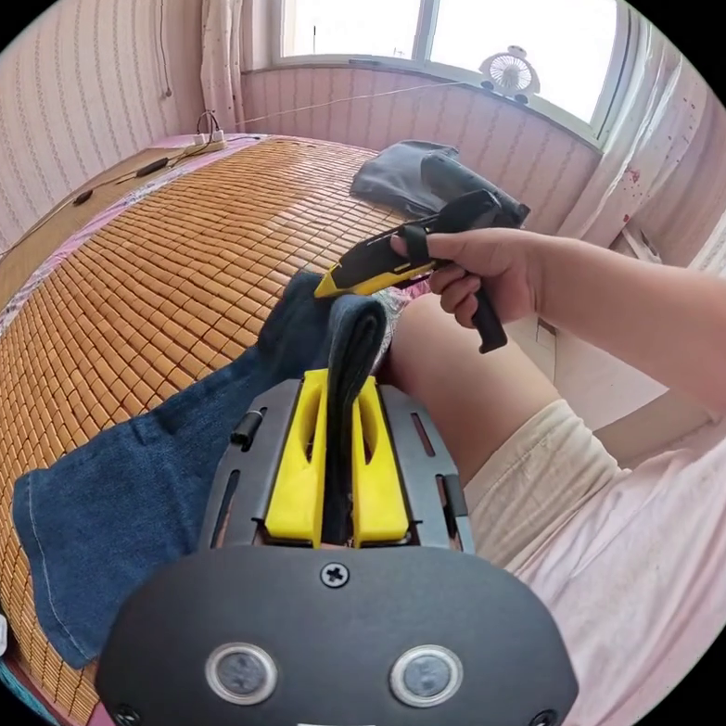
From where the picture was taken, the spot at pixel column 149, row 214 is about 60.2 centimetres away.
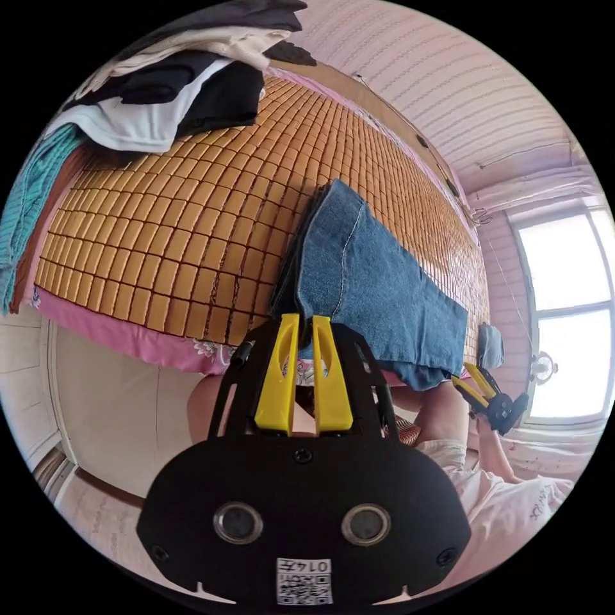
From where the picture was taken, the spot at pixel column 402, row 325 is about 35.3 centimetres away.
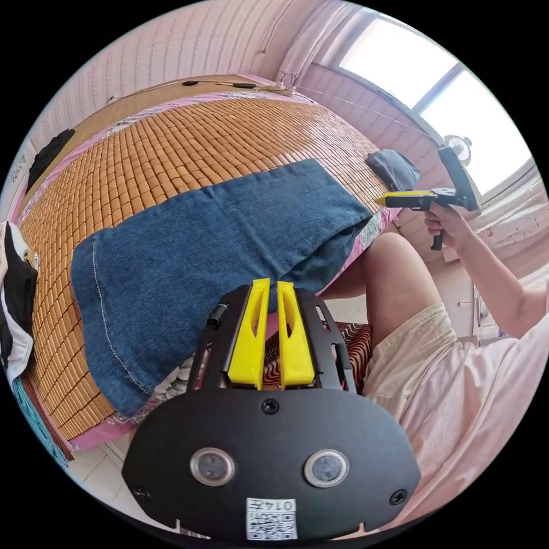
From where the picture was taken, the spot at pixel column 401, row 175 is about 58.3 centimetres away.
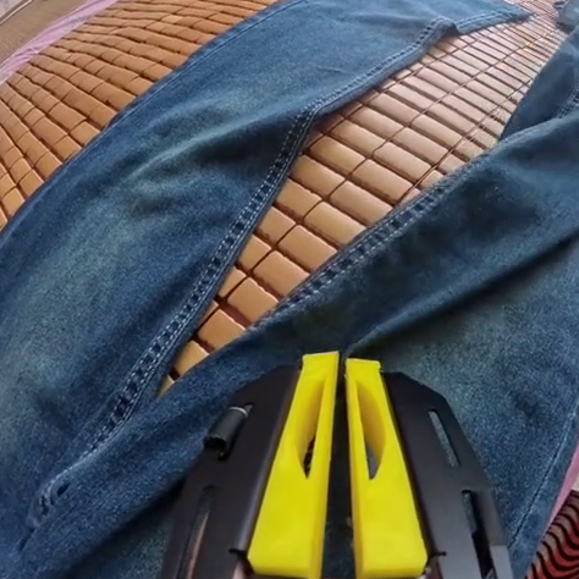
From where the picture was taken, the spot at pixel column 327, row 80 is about 33.7 centimetres away.
